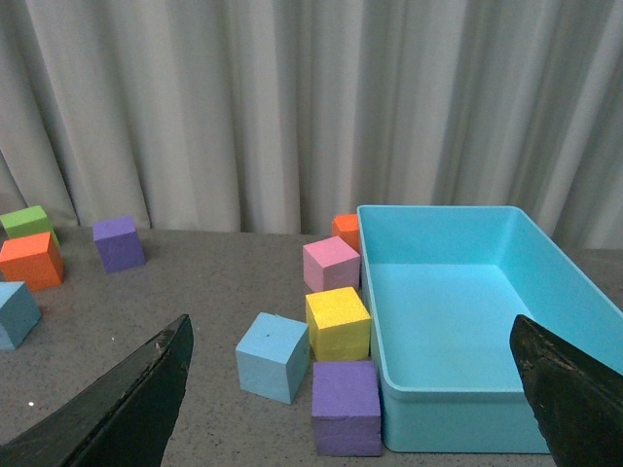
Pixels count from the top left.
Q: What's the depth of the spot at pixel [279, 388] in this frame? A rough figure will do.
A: ~0.39 m
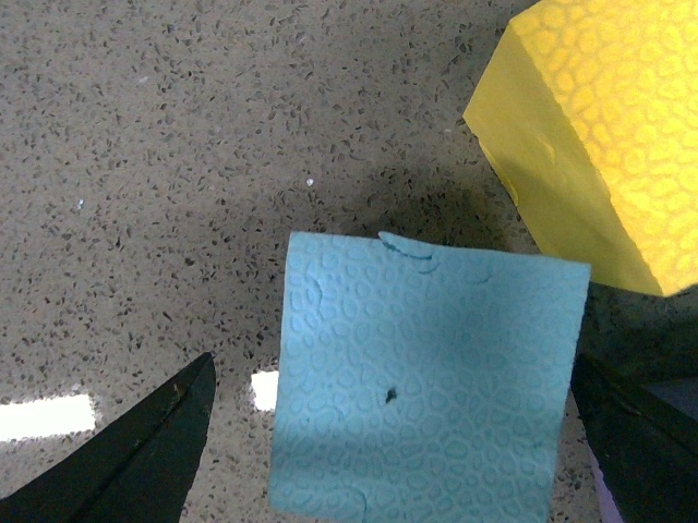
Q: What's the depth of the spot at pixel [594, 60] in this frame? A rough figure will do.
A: ~0.07 m
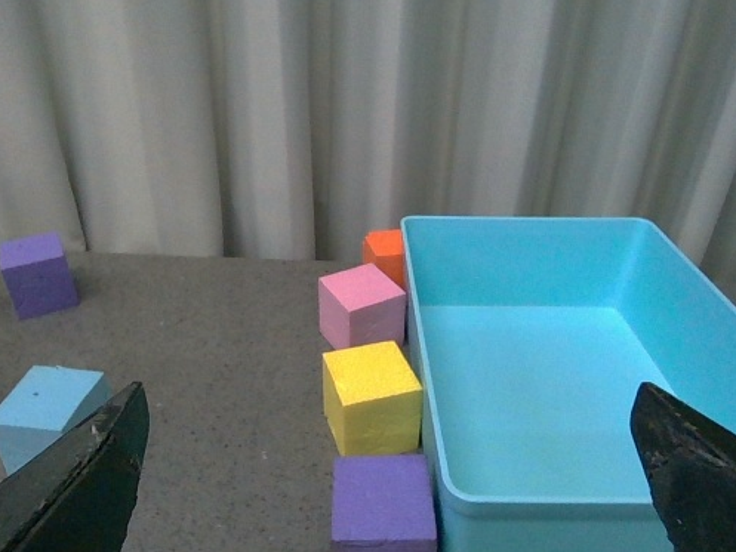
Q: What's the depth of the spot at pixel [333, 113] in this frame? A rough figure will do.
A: ~0.66 m
